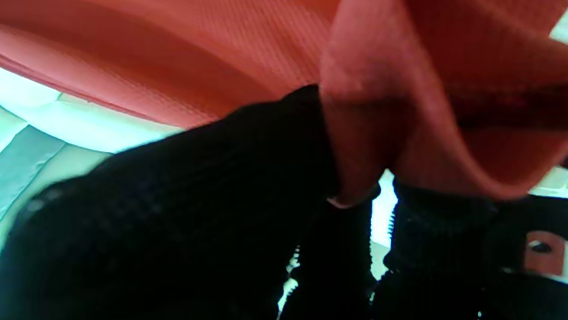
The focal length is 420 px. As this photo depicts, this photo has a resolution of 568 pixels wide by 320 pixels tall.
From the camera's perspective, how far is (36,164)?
74.1 cm

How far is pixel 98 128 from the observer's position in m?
0.697

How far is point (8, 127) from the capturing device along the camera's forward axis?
82.3 cm

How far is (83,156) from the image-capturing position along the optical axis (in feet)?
2.316

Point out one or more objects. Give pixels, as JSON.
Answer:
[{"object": "red cloth", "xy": [277, 23]}]
